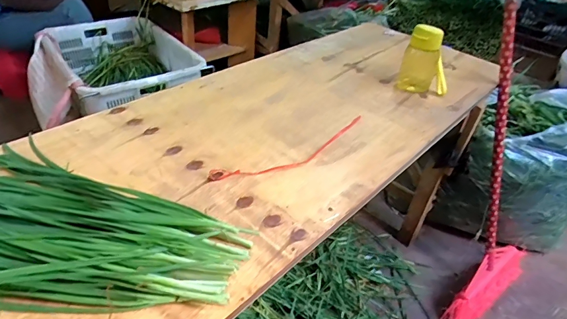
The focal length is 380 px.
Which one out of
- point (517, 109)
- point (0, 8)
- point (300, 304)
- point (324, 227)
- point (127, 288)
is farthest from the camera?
point (0, 8)

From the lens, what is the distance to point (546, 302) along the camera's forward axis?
1262mm

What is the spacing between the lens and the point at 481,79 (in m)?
0.971

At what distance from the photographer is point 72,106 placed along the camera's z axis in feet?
4.508

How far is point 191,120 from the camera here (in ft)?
2.294

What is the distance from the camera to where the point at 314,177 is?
0.589m

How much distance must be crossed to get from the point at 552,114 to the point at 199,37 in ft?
5.622

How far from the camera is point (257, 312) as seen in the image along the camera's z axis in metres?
1.002

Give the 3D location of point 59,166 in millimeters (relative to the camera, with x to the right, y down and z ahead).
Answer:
(-330, 10, 565)

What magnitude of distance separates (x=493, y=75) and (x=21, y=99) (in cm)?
221.9

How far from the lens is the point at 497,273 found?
118.7 cm

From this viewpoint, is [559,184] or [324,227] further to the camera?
[559,184]

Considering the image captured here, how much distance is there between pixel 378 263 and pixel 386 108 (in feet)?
2.214

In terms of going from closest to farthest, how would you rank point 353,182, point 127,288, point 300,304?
1. point 127,288
2. point 353,182
3. point 300,304

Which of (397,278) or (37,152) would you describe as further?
(397,278)

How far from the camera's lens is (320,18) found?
1850mm

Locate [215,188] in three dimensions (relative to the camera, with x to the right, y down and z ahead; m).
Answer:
(-0.098, 0.041, 0.550)

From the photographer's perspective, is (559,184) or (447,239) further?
(447,239)

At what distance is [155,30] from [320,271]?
55.26 inches

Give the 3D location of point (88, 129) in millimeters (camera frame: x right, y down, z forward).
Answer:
(-332, -51, 653)

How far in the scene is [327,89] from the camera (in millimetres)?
864

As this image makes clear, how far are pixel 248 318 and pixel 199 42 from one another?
164.0 centimetres

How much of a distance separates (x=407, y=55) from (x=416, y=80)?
8.2cm
